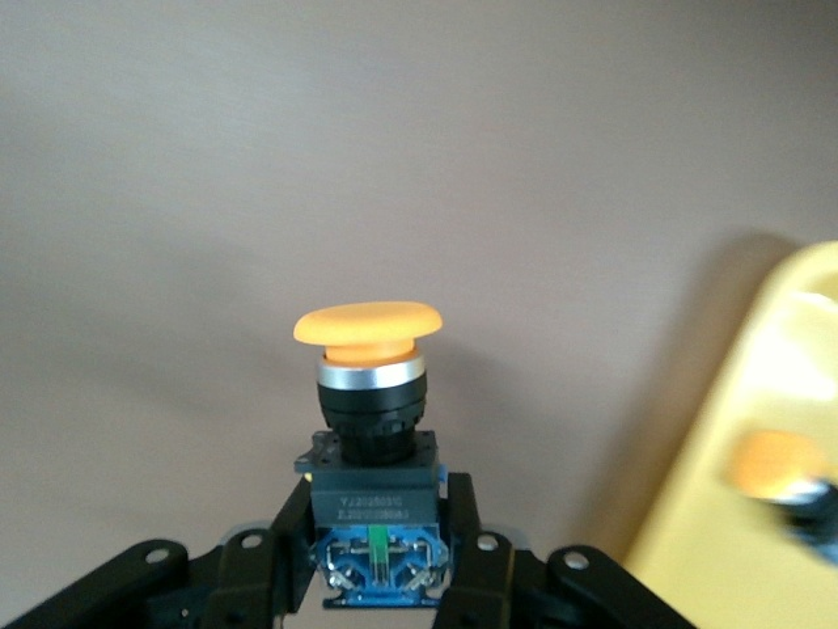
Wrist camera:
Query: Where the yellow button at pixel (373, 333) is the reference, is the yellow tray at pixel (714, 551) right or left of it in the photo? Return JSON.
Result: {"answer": "right"}
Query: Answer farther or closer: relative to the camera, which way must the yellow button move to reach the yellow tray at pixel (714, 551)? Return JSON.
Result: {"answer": "farther"}
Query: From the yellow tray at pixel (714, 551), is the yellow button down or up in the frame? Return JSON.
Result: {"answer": "up"}
